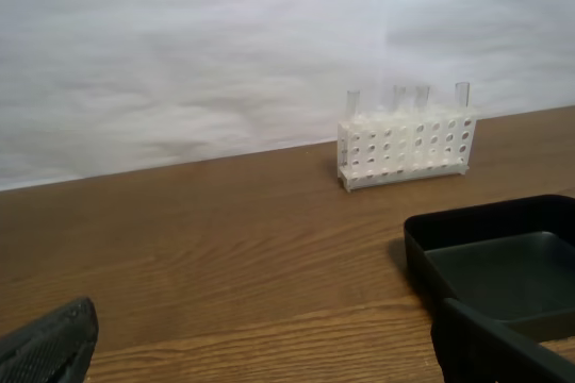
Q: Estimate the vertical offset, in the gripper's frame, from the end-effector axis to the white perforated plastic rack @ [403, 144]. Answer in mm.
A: 74 mm down
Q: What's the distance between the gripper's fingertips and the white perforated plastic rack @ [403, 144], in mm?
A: 423 mm
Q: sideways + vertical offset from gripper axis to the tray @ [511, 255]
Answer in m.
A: 0.237 m right / 0.137 m down
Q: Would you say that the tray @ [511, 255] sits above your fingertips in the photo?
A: yes
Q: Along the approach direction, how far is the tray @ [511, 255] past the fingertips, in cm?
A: 22.5 cm
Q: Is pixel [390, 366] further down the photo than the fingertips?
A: yes
